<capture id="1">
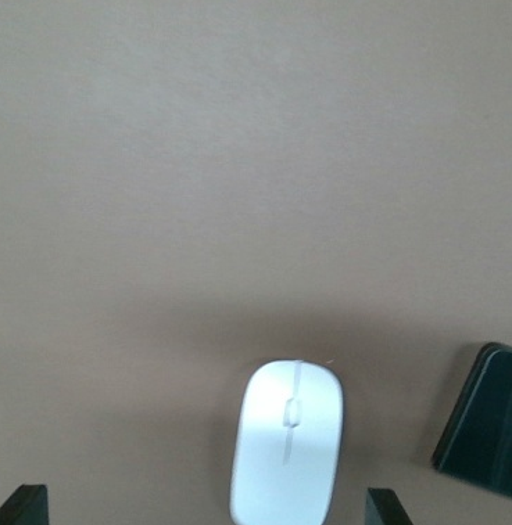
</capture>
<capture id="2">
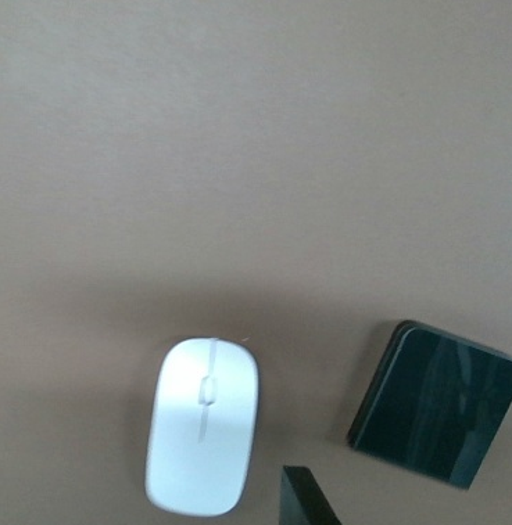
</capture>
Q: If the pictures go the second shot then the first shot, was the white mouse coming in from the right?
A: no
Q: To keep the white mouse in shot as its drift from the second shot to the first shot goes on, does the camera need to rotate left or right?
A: right
